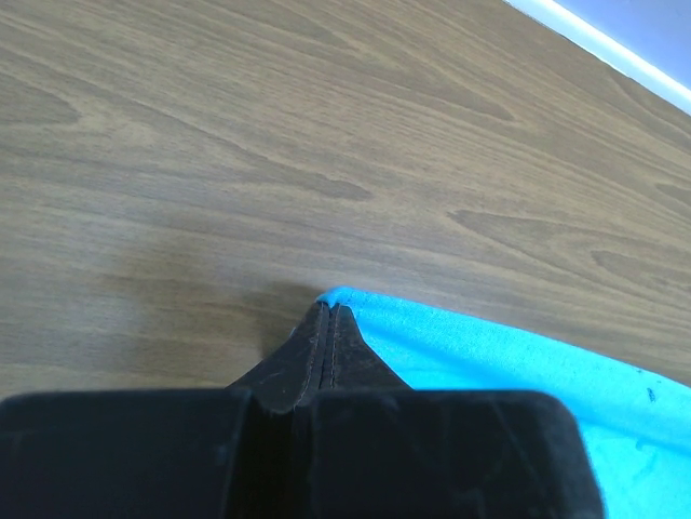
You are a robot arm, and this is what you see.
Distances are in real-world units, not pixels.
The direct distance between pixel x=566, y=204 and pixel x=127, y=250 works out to 263mm.
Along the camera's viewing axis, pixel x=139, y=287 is 178mm out.
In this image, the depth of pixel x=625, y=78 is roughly 310mm.
